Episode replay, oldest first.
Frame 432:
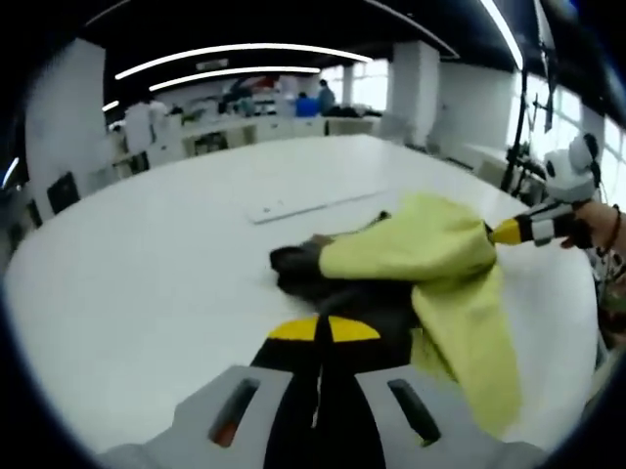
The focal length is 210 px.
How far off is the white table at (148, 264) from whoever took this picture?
approx. 21.3 centimetres

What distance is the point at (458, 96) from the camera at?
approx. 302.2 centimetres

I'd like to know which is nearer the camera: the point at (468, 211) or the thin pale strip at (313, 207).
the point at (468, 211)

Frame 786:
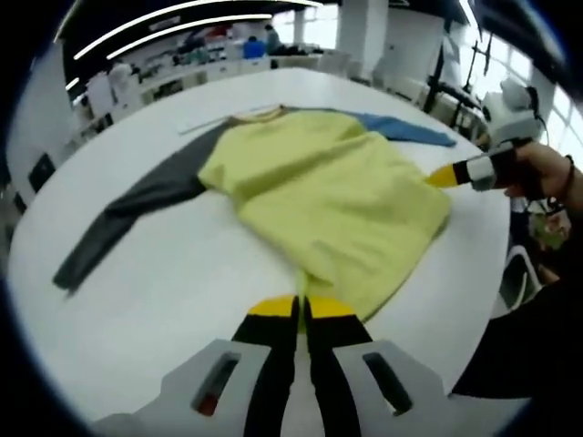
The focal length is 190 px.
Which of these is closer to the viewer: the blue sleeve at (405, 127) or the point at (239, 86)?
the blue sleeve at (405, 127)

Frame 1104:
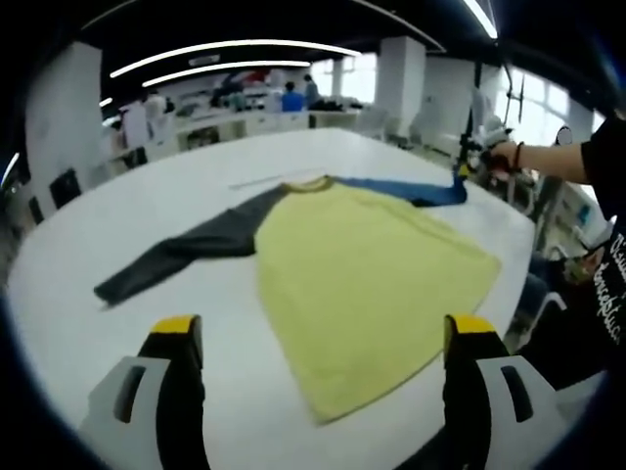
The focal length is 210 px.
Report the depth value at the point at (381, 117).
approx. 232.2 centimetres

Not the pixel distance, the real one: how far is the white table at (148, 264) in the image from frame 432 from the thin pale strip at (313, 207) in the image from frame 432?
approx. 27.5 centimetres

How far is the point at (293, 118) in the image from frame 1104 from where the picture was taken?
approx. 221.8 centimetres

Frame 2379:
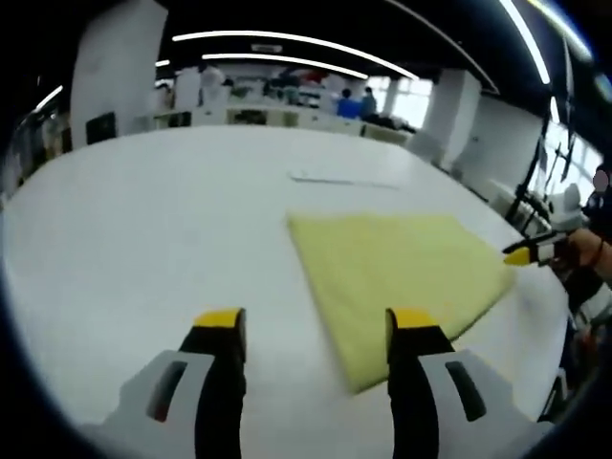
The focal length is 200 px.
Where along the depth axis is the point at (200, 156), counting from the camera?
approx. 42.3 centimetres

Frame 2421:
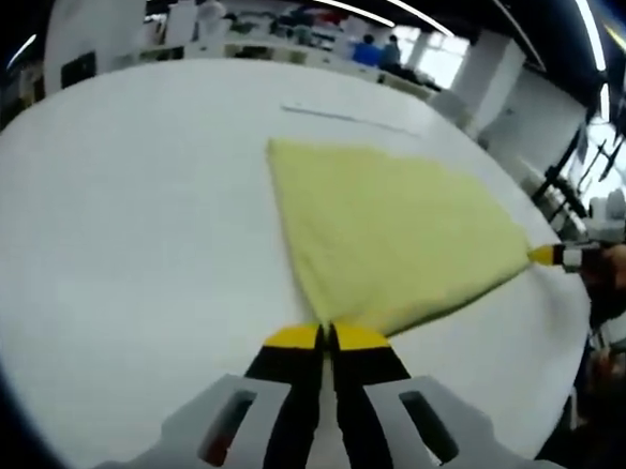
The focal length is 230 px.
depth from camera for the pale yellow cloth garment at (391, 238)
approx. 17.5 centimetres

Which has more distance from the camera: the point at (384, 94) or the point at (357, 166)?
the point at (384, 94)

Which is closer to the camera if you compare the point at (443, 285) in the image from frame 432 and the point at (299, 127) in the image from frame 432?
the point at (443, 285) in the image from frame 432

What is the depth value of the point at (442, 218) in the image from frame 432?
approx. 19.1 centimetres

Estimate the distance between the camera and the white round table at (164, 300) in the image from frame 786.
approx. 13.1 centimetres

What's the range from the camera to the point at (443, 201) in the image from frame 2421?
approx. 24.1 centimetres

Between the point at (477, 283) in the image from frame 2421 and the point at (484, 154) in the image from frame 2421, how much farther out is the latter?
approx. 40.6 centimetres

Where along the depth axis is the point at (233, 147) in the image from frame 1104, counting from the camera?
approx. 80.7 centimetres

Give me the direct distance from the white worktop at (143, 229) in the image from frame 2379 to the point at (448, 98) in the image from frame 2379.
approx. 492.0 centimetres

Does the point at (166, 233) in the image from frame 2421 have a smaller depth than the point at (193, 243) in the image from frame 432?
yes

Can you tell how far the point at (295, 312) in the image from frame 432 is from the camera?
approx. 18.0 centimetres

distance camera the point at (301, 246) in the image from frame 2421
approx. 15.5 centimetres

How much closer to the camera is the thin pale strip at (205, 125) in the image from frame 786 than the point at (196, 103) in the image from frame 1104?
391.0 centimetres

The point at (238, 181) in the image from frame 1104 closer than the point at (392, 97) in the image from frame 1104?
yes

